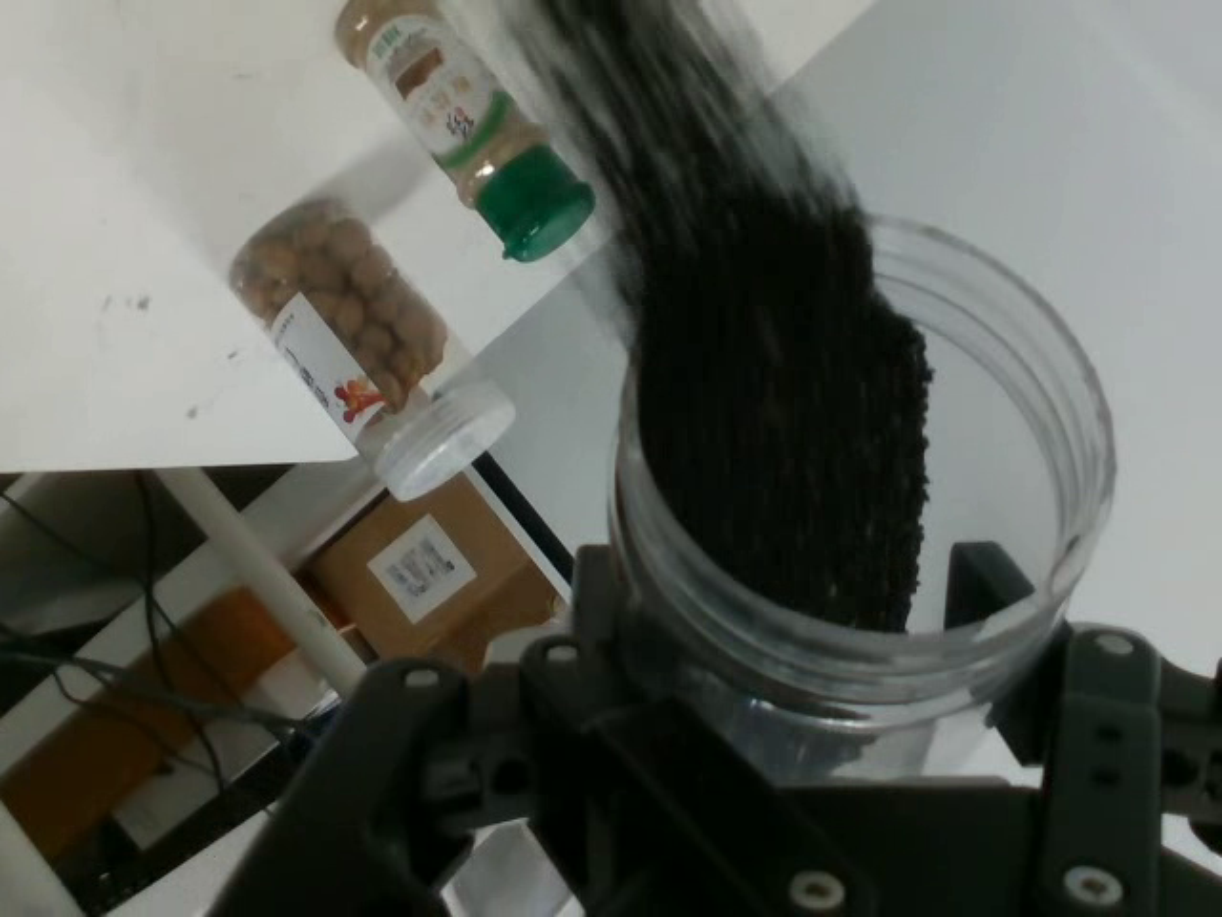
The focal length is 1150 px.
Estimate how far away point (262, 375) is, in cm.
60.5
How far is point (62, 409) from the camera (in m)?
0.49
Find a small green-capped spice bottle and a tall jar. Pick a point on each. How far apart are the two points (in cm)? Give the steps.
Small green-capped spice bottle: pixel (499, 157), depth ≈ 38.0 cm
Tall jar: pixel (354, 329), depth ≈ 47.1 cm
Offset in the image plane ≈ 8.2 cm
Depth offset = 47.1 - 38.0 = 9.1 cm
Straight-line distance = √(offset in the image plane² + depth offset²) = √(8.2² + 9.1²) = 12.2 cm
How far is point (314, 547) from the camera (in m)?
1.37
